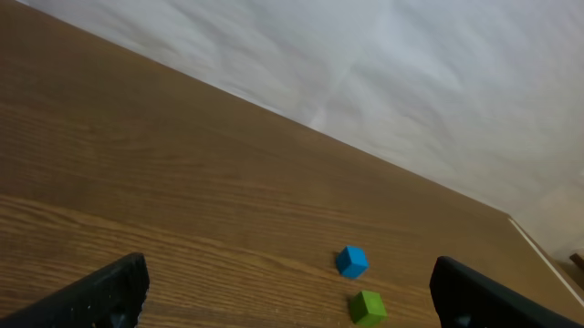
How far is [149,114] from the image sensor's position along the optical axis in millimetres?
421

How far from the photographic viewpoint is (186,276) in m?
0.26

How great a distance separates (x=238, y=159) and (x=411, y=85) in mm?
435

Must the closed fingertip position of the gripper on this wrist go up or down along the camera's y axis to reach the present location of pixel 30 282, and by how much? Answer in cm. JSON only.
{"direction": "down", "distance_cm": 4.6}

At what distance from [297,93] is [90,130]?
0.40m

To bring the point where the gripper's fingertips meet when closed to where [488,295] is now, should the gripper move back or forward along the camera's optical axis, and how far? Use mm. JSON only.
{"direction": "back", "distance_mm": 27}

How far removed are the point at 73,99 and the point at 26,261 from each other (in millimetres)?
229

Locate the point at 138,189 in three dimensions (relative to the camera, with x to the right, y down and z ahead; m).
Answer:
(-0.155, 0.027, 0.311)

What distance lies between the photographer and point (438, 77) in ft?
2.11

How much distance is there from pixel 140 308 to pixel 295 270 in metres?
0.25

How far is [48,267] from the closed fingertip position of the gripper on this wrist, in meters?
0.22

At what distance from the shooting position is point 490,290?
70 millimetres

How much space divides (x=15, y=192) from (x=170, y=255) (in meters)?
0.14

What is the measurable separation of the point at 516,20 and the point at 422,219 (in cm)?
44.0

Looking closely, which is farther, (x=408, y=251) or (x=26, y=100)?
(x=408, y=251)

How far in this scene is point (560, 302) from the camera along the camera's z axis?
2.104ft

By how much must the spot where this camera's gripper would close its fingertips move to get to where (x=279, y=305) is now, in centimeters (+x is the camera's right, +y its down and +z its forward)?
(-0.6, 10.2, 19.1)

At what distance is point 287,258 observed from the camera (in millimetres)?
342

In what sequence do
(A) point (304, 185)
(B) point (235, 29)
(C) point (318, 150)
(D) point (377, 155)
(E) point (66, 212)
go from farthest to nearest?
(D) point (377, 155), (C) point (318, 150), (B) point (235, 29), (A) point (304, 185), (E) point (66, 212)

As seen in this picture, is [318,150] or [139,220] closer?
[139,220]

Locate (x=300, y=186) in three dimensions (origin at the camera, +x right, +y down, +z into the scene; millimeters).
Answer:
(24, 35, 474)

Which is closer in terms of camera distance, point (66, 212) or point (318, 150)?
point (66, 212)

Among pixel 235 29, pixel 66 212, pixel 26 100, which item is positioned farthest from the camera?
pixel 235 29

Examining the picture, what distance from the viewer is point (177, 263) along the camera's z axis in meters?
0.27

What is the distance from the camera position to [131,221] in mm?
279

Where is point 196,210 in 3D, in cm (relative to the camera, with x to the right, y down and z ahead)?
(-9.9, 5.1, 32.8)

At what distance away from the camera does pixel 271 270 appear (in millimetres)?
316
